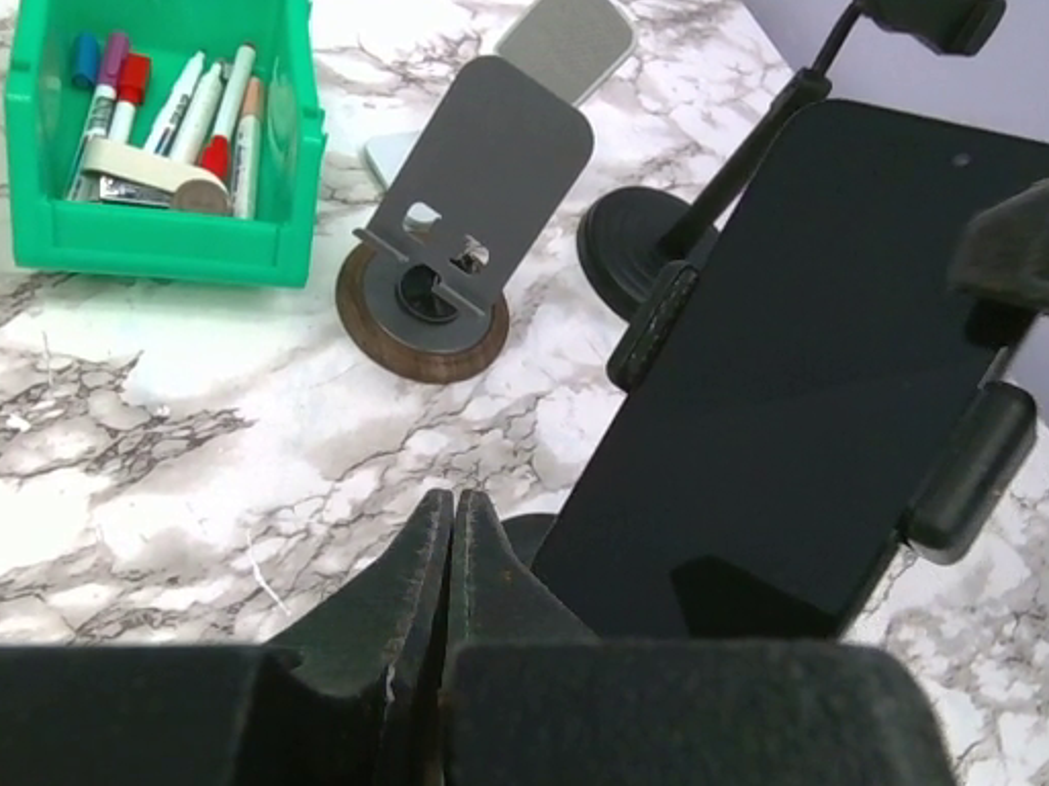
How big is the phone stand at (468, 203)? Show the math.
Actual size ≈ 15.1 cm
Edge pixels: (392, 372), (527, 76)
Size in the image = √((527 − 392)² + (372 − 76)²) = 325 px
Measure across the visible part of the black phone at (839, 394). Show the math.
Actual size ≈ 6.6 cm
Edge pixels: (686, 306), (939, 452)
Size in the image = √((939 − 686)² + (452 − 306)²) = 292 px
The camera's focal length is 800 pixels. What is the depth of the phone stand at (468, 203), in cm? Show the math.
Depth = focal length × actual size ÷ size in the image = 800 × 15.1 ÷ 325 = 37.2 cm
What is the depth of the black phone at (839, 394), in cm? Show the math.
Depth = focal length × actual size ÷ size in the image = 800 × 6.6 ÷ 292 = 18.1 cm
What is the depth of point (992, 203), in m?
0.17
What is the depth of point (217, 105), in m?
0.43
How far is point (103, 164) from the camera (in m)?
0.35
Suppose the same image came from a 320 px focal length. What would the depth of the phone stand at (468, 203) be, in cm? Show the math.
Depth = focal length × actual size ÷ size in the image = 320 × 15.1 ÷ 325 = 14.9 cm
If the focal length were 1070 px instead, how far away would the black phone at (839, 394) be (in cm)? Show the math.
Depth = focal length × actual size ÷ size in the image = 1070 × 6.6 ÷ 292 = 24.2 cm
